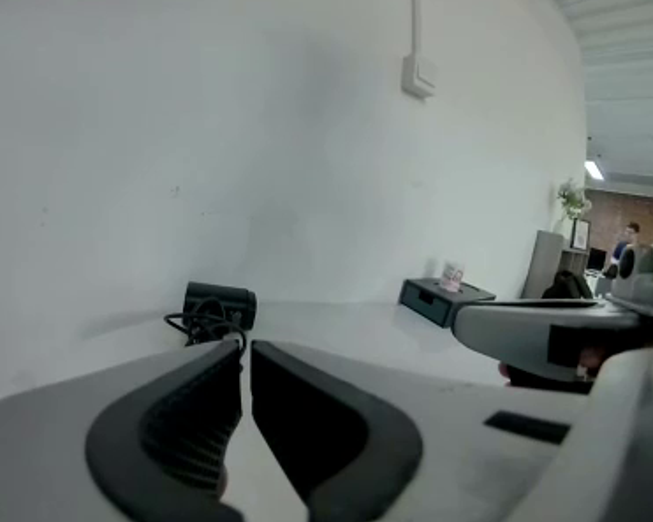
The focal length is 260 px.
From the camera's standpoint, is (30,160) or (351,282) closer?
(30,160)

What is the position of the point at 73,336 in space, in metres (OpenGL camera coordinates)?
(-0.472, -0.175, -0.366)

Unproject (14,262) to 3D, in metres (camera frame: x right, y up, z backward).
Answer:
(-0.536, -0.033, -0.268)

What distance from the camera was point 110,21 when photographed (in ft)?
0.748

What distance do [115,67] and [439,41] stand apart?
811mm

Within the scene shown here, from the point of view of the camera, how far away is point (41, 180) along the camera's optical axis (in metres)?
0.259

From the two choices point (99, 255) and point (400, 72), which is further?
point (400, 72)

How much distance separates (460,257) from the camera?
88.5cm

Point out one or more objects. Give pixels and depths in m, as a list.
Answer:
- hair dryer [219, 308]: 0.370 m

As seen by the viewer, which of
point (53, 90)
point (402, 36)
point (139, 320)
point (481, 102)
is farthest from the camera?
point (481, 102)

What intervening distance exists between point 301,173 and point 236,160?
13.5cm

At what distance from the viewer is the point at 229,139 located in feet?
1.358

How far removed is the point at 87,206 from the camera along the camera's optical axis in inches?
12.52

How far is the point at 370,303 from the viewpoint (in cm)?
72.1

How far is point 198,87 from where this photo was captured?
0.352 m

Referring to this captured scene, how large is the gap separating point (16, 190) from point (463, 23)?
4.044 ft

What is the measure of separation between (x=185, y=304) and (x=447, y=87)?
84.2cm

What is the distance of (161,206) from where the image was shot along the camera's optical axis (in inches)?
15.27
